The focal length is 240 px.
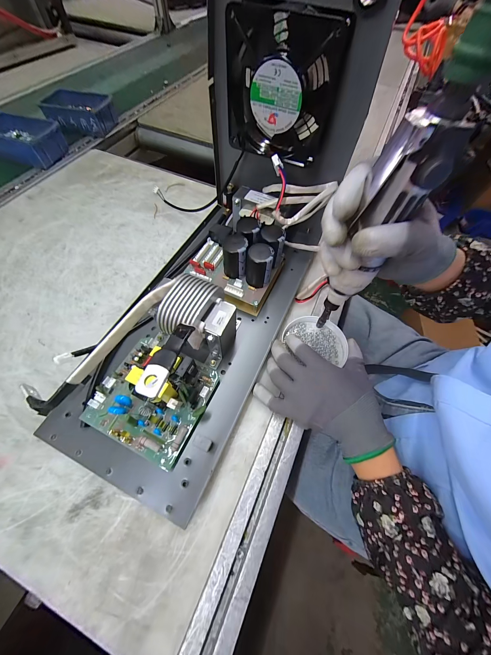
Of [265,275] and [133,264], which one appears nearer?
[265,275]

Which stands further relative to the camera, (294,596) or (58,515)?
(294,596)

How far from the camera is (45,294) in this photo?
359mm

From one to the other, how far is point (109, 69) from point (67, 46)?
0.157 meters

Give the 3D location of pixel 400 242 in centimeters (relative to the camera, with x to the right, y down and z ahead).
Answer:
(11.1, -6.1, 17.1)

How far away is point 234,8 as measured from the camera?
221 mm

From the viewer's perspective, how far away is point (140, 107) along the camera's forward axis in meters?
0.660

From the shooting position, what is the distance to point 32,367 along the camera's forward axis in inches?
12.07

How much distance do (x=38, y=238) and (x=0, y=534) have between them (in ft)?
1.369

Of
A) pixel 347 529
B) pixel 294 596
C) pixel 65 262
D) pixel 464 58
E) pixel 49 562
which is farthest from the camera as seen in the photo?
pixel 294 596

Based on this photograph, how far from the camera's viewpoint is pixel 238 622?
20.6cm

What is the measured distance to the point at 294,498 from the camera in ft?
1.317

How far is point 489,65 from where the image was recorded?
0.374 ft

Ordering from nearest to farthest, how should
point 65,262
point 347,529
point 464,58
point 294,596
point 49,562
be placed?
point 464,58
point 49,562
point 347,529
point 65,262
point 294,596

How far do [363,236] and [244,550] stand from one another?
30.8 centimetres

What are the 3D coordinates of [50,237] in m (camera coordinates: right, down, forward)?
(-0.340, -0.157, 0.416)

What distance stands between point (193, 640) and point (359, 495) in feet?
0.632

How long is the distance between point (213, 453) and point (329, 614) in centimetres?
90.0

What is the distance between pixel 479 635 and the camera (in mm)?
189

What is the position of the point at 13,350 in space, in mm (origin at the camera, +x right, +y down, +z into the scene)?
(-308, 31, 316)

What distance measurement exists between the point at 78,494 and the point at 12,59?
1.299m

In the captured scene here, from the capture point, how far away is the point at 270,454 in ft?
0.877

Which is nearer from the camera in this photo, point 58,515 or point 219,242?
point 58,515
